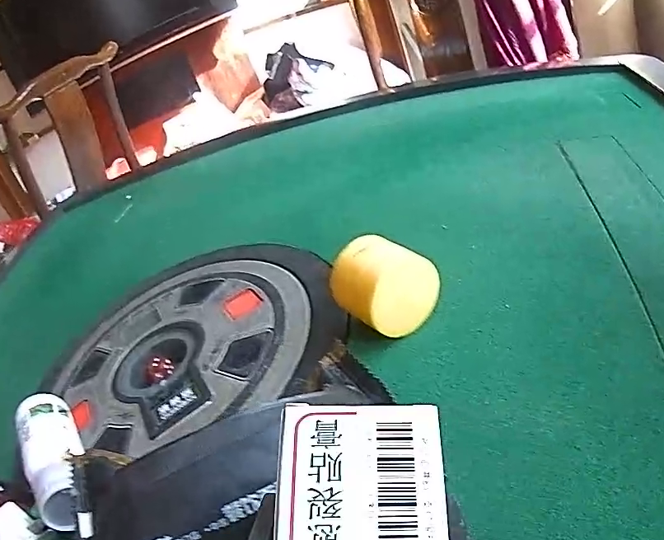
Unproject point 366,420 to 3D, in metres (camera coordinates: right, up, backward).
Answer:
(0.007, -0.032, -0.105)

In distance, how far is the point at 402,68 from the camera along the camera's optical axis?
6.589 feet

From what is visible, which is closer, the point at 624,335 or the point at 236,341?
the point at 624,335

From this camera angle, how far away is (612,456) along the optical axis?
5.97 inches

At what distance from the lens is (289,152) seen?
52.6 cm

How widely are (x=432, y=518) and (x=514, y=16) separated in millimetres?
1140

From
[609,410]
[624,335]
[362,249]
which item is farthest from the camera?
[362,249]

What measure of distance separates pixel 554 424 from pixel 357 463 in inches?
4.35

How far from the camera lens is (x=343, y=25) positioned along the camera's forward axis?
2019mm

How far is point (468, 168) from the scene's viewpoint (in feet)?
1.207

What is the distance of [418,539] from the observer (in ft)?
0.277

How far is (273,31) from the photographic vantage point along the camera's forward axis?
2086 mm

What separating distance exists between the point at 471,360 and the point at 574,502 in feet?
0.267

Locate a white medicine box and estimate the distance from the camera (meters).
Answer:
(366, 510), 0.089 meters

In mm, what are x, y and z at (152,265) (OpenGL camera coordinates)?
(-150, 9, -410)

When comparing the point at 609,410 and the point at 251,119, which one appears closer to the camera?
the point at 609,410

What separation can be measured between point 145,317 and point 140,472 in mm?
205

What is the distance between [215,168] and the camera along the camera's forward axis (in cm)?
57.4
